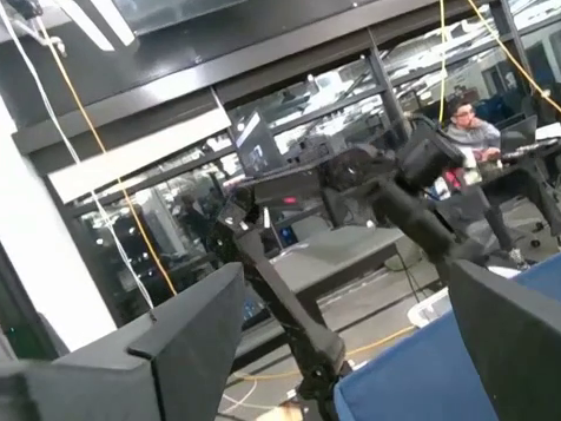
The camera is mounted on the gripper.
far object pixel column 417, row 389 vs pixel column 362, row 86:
Pixel column 362, row 86.
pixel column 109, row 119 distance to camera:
3.54 m.
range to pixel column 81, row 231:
3.60 m.
